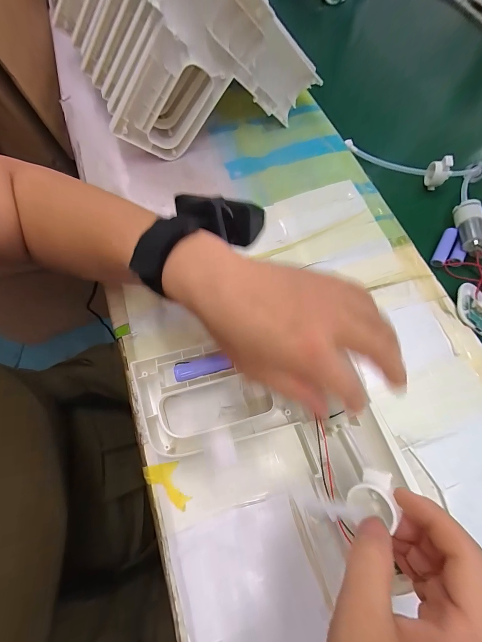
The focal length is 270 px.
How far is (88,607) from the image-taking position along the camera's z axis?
251mm

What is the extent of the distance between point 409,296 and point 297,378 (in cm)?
20.5

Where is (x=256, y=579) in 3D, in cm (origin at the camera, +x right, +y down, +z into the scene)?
(1.2, 19.9, 20.6)

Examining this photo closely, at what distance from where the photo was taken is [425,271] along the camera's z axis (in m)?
0.298

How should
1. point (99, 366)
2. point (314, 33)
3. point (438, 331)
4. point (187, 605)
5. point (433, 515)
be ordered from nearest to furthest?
point (433, 515) → point (187, 605) → point (438, 331) → point (99, 366) → point (314, 33)

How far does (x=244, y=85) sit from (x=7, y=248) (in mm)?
305

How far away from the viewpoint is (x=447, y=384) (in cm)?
25.3

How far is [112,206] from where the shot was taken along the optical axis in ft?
0.673

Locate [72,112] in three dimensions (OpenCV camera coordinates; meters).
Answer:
(-0.255, -0.315, 0.406)

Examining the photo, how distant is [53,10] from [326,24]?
0.760 metres

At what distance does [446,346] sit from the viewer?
0.266 meters

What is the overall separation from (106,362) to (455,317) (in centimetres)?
47.5

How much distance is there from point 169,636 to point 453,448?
0.382 metres

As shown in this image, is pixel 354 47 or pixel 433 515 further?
pixel 354 47

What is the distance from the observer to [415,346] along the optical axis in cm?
26.7

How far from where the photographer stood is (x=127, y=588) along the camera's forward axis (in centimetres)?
27.4

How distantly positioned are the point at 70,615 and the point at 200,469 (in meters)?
0.180

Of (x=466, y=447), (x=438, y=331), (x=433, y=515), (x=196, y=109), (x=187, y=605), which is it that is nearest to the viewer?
(x=433, y=515)

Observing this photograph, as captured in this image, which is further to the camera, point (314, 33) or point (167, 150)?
point (314, 33)

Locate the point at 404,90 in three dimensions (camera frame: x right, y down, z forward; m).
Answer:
(0.540, -0.763, 0.886)

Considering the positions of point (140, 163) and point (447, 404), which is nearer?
point (447, 404)

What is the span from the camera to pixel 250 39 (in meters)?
0.305

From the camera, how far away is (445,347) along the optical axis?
0.872ft
